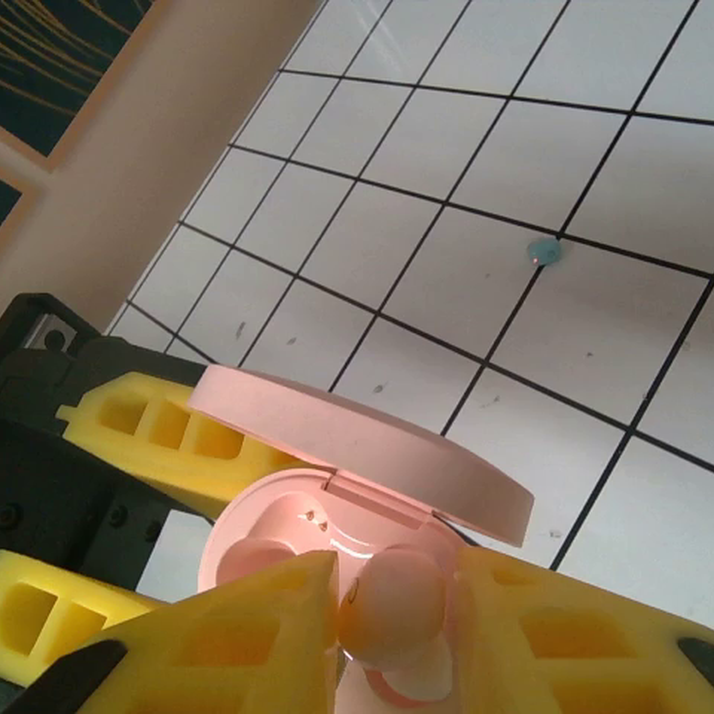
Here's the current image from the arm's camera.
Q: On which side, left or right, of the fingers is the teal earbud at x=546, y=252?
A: right
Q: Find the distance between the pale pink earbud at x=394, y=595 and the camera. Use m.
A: 0.092 metres
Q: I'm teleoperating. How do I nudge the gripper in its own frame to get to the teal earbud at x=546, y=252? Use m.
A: right: 0.100 metres, down: 0.032 metres, forward: 0.302 metres
